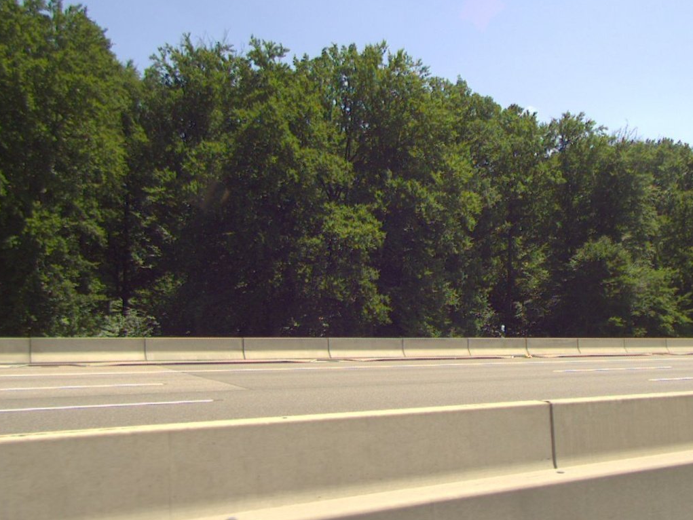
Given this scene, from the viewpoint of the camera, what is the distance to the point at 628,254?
6917 centimetres

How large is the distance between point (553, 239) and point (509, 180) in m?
7.96

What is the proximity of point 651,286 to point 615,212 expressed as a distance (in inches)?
414

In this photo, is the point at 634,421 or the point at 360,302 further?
the point at 360,302

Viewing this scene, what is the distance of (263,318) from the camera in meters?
44.7

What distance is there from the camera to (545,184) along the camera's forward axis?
235 ft

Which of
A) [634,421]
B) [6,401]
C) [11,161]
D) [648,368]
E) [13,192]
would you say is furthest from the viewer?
[11,161]

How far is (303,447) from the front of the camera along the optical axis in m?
4.06

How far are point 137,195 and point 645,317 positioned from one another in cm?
4759

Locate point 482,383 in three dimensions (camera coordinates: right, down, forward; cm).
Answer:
(328, 288, 1594)

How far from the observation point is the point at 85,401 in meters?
11.6

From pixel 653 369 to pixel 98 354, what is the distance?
18364 millimetres

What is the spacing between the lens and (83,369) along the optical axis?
61.8 feet

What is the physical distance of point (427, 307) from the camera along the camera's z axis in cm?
4871

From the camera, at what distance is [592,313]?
62925 millimetres

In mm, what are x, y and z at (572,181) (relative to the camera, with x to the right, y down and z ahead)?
(23763, -7817, 70666)

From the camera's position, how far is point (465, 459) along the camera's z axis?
4698 mm

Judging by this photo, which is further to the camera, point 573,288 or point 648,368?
point 573,288

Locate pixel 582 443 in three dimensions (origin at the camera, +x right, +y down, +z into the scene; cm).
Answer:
(191, 143, 530)

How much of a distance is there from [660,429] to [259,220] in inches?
1794

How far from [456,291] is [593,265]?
14.2 metres

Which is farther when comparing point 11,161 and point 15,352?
point 11,161

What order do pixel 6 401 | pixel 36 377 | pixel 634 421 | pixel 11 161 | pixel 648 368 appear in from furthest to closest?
pixel 11 161 > pixel 648 368 > pixel 36 377 > pixel 6 401 > pixel 634 421
